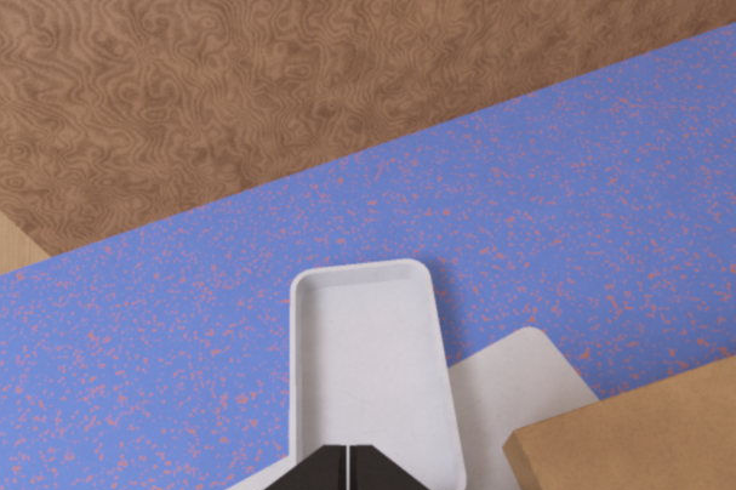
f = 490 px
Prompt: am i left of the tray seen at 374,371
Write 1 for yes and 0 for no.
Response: 1

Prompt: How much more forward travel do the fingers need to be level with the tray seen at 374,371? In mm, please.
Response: 125 millimetres

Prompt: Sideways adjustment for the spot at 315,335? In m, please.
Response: 0.020 metres to the left

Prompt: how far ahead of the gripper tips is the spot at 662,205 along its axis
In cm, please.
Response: 17.9 centimetres

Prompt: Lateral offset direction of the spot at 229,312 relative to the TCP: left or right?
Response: Left

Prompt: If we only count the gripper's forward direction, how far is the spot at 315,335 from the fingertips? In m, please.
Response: 0.142 metres

